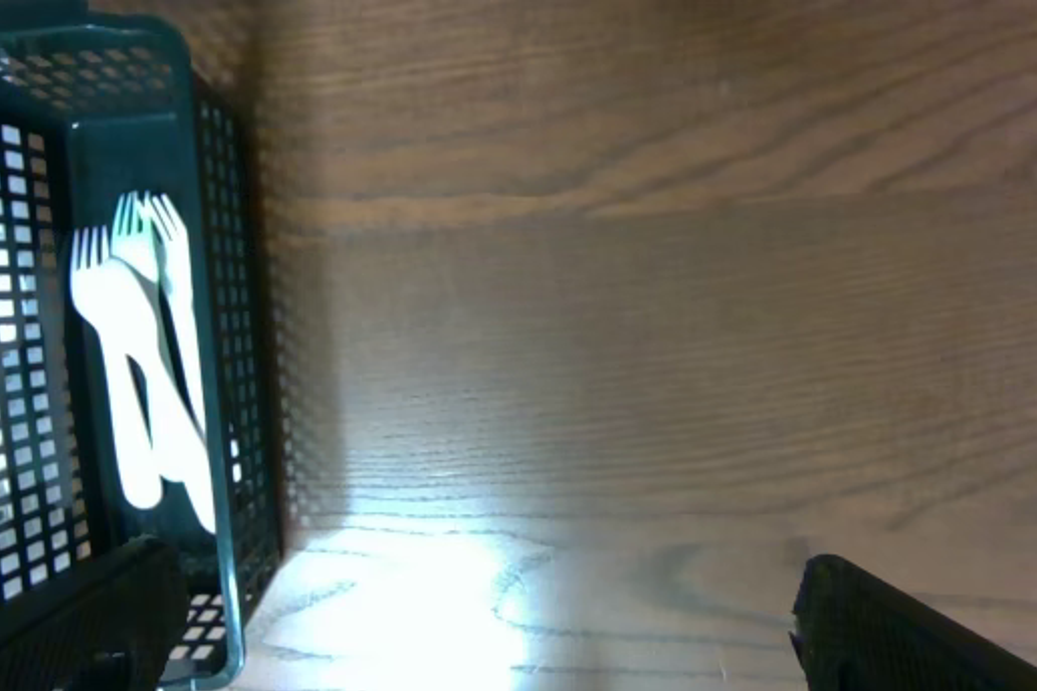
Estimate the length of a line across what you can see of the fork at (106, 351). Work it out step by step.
Real size: about 15.7 cm
Edge pixels: (81, 229), (140, 508)
Apparent size = sqrt((140 - 81)^2 + (508 - 229)^2) = 285 px
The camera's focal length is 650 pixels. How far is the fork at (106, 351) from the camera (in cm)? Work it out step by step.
Depth = focal length * real size / apparent size = 650 * 15.7 / 285 = 35.8 cm
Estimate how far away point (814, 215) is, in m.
0.333
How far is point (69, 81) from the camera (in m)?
0.304
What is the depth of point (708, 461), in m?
0.350
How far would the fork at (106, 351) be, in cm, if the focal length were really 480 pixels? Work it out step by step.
Depth = focal length * real size / apparent size = 480 * 15.7 / 285 = 26.4 cm
